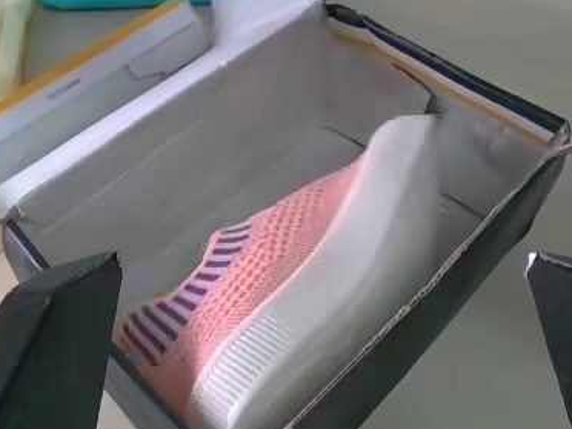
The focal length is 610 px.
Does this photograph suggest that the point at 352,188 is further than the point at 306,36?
No

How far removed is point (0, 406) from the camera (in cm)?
6.1

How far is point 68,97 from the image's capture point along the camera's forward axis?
0.298 metres

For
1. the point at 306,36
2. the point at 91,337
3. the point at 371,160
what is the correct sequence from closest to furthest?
the point at 91,337 < the point at 371,160 < the point at 306,36

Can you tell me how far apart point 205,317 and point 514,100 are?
0.467 feet

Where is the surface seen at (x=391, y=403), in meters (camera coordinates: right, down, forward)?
(0.038, 0.069, 0.217)

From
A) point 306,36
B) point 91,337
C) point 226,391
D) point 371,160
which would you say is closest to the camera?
point 91,337

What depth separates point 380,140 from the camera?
222mm

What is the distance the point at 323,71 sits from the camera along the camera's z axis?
0.976 feet

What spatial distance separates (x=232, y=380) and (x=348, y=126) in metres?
0.166

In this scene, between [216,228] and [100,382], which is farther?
[216,228]

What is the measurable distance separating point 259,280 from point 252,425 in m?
0.049

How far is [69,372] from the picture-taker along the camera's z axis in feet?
0.251

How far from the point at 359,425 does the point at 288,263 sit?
0.213 feet

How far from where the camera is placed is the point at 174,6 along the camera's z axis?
1.102ft

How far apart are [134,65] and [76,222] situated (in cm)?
10.3

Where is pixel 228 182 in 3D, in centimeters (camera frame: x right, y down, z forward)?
(-2.7, -1.5, 27.9)

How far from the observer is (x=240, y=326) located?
176 millimetres

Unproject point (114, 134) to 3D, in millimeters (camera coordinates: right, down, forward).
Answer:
(-71, -33, 252)

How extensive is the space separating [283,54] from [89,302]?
217mm

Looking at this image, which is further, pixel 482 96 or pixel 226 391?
pixel 482 96

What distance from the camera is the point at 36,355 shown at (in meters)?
0.067

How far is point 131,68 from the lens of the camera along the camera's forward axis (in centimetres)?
31.1
